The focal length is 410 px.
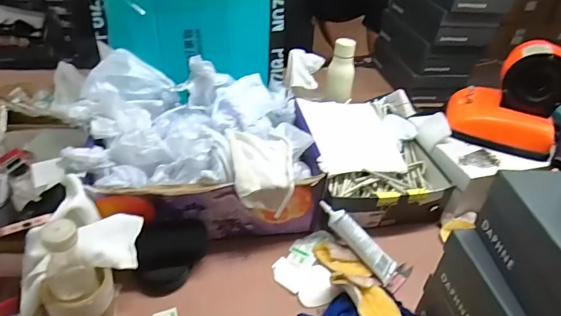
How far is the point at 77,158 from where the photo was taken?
62.5cm

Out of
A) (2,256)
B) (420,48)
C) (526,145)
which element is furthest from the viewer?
(420,48)

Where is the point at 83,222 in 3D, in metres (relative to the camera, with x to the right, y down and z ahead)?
(-0.291, 0.095, 0.607)

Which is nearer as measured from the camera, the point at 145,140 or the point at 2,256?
the point at 2,256

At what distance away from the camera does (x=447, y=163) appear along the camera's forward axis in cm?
82.6

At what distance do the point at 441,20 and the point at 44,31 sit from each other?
2.290 meters

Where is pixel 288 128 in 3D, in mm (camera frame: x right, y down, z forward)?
(16, -56, 781)

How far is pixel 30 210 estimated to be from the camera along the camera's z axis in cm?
69.6

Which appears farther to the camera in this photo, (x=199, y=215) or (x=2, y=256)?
(x=199, y=215)

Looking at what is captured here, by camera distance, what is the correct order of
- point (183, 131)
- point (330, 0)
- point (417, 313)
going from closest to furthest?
point (417, 313) < point (183, 131) < point (330, 0)

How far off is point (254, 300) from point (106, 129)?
0.378m

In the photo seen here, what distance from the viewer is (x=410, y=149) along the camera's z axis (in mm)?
894

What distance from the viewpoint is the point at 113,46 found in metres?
0.789

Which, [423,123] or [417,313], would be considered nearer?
[417,313]

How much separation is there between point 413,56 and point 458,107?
0.316 metres

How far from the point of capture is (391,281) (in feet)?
2.311

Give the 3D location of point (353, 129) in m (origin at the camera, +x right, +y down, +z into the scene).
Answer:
(0.162, -0.064, 0.917)

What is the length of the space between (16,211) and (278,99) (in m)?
0.526

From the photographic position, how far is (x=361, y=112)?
0.947m

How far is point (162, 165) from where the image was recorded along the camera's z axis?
26.12 inches

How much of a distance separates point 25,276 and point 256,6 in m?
0.597

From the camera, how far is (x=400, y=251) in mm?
820

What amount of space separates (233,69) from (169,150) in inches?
9.56
